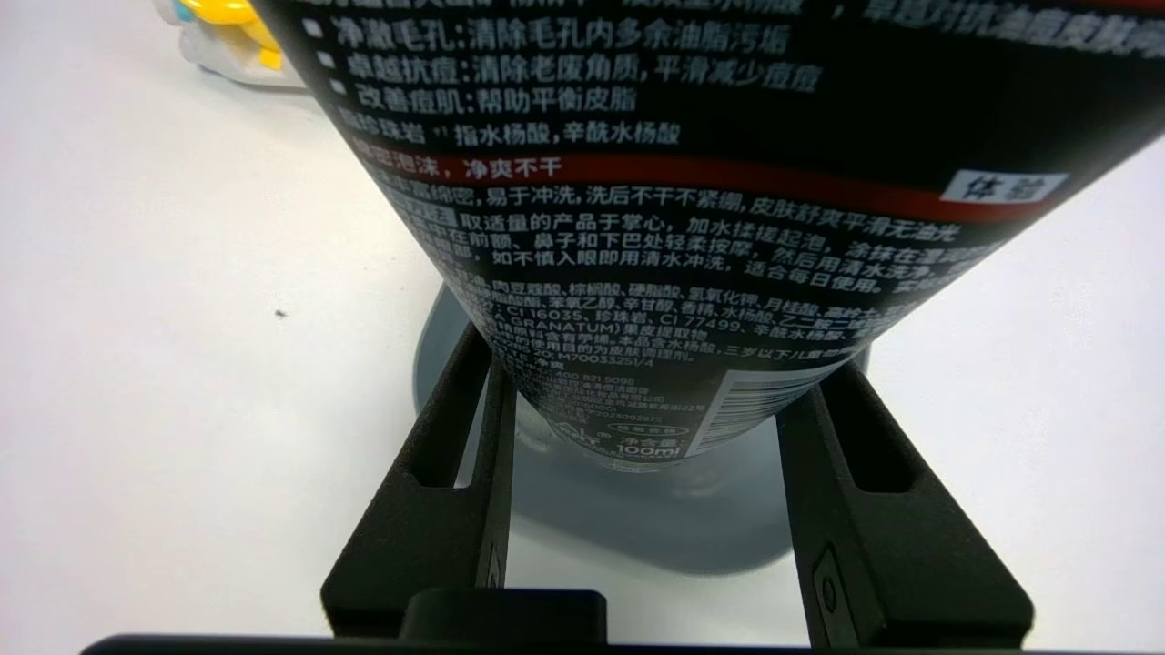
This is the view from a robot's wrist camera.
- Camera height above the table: 7.7 in.
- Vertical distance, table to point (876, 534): 4.5 in.
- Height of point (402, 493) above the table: 4.4 in.
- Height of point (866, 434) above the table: 4.0 in.
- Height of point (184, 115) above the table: 0.0 in.
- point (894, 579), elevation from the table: 4.6 in.
